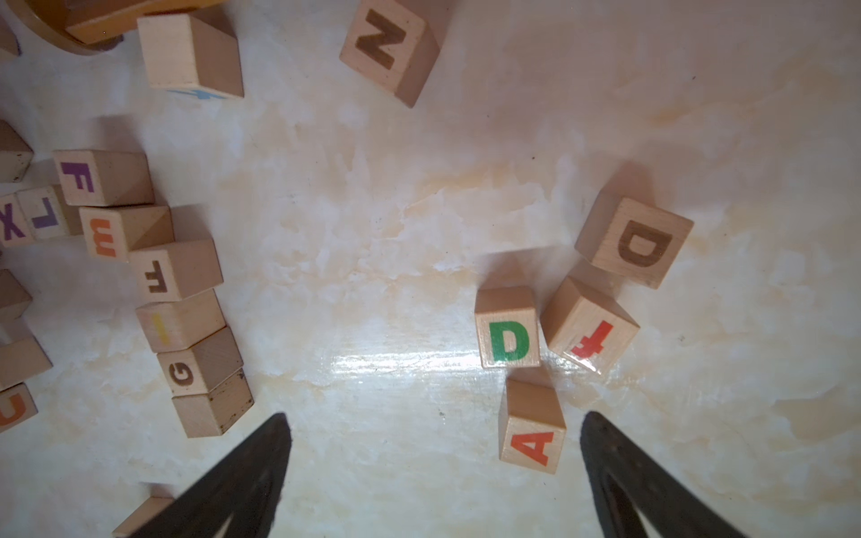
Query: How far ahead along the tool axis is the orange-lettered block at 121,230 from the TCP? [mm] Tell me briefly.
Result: 101mm or so.
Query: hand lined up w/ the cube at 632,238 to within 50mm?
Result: Nope.
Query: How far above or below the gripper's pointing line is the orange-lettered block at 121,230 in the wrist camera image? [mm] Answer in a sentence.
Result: I'd say 24mm up.
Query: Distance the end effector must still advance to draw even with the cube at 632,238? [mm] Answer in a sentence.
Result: It's 55mm.
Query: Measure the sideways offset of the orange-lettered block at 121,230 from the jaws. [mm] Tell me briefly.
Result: Estimate: 183mm to the left.
